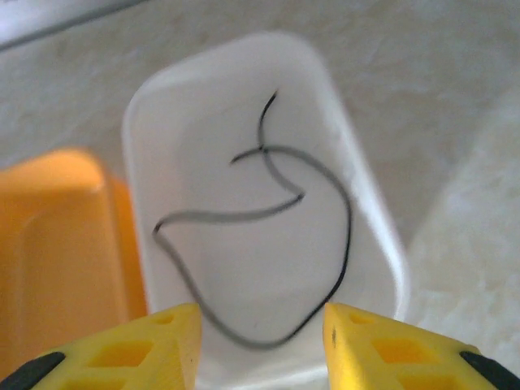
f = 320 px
quick check: gripper to the left of the orange bin seen at column 71, row 284?
no
If the orange bin seen at column 71, row 284 stays put, which way does the white tray seen at column 262, row 272 go to reach it, right or left?
left
